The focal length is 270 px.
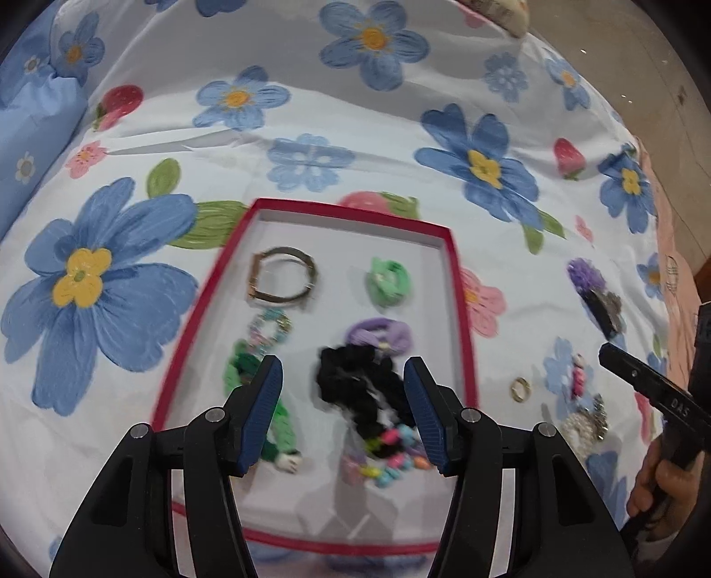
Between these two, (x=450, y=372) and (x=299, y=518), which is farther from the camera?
(x=450, y=372)

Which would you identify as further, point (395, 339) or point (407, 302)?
point (407, 302)

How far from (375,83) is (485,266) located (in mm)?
323

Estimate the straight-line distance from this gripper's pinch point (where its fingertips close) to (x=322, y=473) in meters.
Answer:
0.088

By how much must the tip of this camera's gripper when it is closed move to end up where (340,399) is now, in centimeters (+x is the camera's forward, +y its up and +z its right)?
(4.1, -3.6, -0.1)

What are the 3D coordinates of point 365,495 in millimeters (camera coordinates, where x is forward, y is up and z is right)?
(145, -135, 15)

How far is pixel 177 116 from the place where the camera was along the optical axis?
29.5 cm

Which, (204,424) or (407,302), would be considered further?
(407,302)

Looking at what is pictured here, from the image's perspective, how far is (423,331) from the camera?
0.228m

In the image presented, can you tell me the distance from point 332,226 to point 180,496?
0.923 ft

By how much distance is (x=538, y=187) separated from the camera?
433 mm

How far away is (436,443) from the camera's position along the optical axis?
7.1cm

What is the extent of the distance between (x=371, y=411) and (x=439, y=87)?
1.594 ft

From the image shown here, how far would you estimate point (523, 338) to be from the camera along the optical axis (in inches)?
9.49

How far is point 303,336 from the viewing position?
0.697 ft

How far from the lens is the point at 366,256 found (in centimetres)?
27.1

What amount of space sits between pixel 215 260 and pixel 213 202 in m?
0.083

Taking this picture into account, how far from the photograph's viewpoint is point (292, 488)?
143 millimetres

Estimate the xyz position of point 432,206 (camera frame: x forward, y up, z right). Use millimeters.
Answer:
(320, 108, 112)

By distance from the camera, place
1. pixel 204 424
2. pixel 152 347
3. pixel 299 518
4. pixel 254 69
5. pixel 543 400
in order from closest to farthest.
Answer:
pixel 204 424, pixel 299 518, pixel 152 347, pixel 543 400, pixel 254 69

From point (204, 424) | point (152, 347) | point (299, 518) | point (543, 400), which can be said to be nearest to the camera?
point (204, 424)

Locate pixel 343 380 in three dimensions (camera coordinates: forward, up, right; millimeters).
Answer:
(176, -59, 0)

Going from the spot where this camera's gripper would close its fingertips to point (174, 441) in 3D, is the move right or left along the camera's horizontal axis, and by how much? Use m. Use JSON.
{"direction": "left", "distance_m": 0.053}

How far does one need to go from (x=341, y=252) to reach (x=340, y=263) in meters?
0.015

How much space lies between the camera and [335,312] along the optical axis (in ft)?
0.753

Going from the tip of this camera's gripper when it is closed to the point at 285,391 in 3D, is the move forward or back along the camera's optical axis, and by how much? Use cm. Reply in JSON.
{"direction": "forward", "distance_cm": 5.3}

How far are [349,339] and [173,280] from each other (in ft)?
0.531
